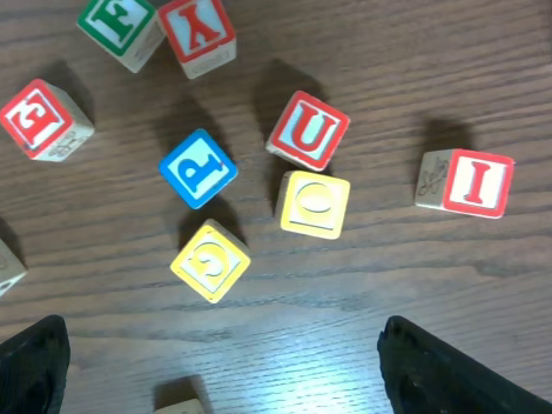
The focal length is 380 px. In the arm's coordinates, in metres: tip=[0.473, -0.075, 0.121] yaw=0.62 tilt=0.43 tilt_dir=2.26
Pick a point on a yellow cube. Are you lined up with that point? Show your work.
Yellow cube: pixel (210, 262)
Going straight down, the gripper lands at: (223, 264)
Gap right in the image ≈ -0.007 m
Gap up in the image ≈ 0.001 m
Image right, in the arm's axes = (cos(yaw), sin(yaw)) = (cos(0.62), sin(0.62)) = (0.814, 0.581)
Image up, in the arm's axes = (-sin(yaw), cos(yaw)) = (-0.581, 0.814)
Move = gap right × image right + gap up × image up = -0.007 × (0.814, 0.581) + 0.001 × (-0.581, 0.814) = (-0.006, -0.003) m
Goal = tip + move = (0.473, -0.075) + (-0.006, -0.003) = (0.467, -0.078) m
Distance to move = √((-0.006)² + (-0.003)²) = 0.007 m
Lined up (within 0.02 m)? 0.007 < 0.02, so yes
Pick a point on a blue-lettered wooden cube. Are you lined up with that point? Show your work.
Blue-lettered wooden cube: pixel (197, 168)
Going straight down, the gripper lands at: (223, 264)
Gap right in the image ≈ -0.013 m
Gap up in the image ≈ 0.047 m
Image right, in the arm's axes = (cos(yaw), sin(yaw)) = (cos(0.62), sin(0.62)) = (0.814, 0.581)
Image up, in the arm's axes = (-sin(yaw), cos(yaw)) = (-0.581, 0.814)
Move = gap right × image right + gap up × image up = -0.013 × (0.814, 0.581) + 0.047 × (-0.581, 0.814) = (-0.038, 0.031) m
Goal = tip + move = (0.473, -0.075) + (-0.038, 0.031) = (0.435, -0.044) m
Distance to move = √((-0.038)² + 0.031²) = 0.049 m
Lined up (within 0.02 m)? 0.049 ≥ 0.02, so no
